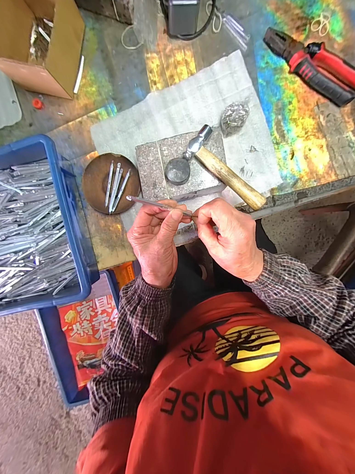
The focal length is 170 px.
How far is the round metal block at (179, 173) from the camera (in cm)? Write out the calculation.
Edges: (177, 157), (177, 185)
True size ≈ 4.6 cm
Size in the image = 185 - 157 = 28 px
Depth = focal length * true size / size in the image = 170 * 4.6 / 28 = 27.9 cm
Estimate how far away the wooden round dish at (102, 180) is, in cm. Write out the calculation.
Edges: (110, 152), (109, 214)
True size ≈ 12.6 cm
Size in the image = sqrt((110 - 109)^2 + (214 - 152)^2) = 62 px
Depth = focal length * true size / size in the image = 170 * 12.6 / 62 = 34.5 cm
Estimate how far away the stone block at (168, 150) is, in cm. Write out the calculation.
Edges: (139, 176), (225, 160)
True size ≈ 16.1 cm
Size in the image = sqrt((225 - 139)^2 + (176 - 160)^2) = 87 px
Depth = focal length * true size / size in the image = 170 * 16.1 / 87 = 31.5 cm
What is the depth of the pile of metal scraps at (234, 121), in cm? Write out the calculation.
Edges: (243, 100), (224, 137)
True size ≈ 7.8 cm
Size in the image = sqrt((243 - 224)^2 + (137 - 100)^2) = 42 px
Depth = focal length * true size / size in the image = 170 * 7.8 / 42 = 31.6 cm
